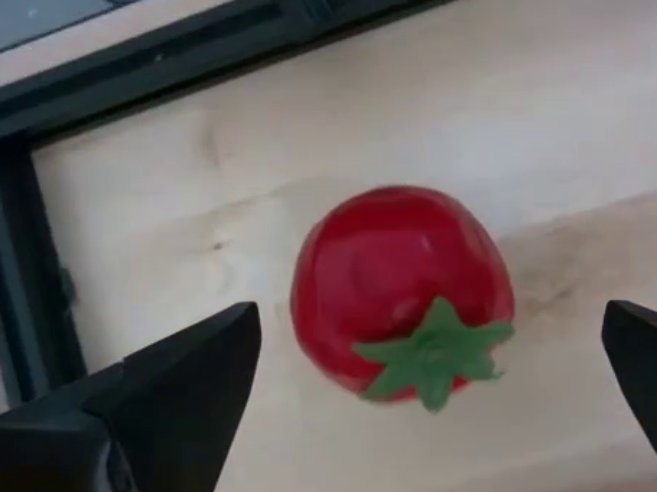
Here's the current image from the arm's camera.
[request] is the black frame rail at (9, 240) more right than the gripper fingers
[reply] No
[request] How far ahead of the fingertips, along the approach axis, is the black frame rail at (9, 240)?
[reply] Approx. 0.082 metres
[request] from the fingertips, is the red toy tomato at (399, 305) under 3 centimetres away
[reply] Yes
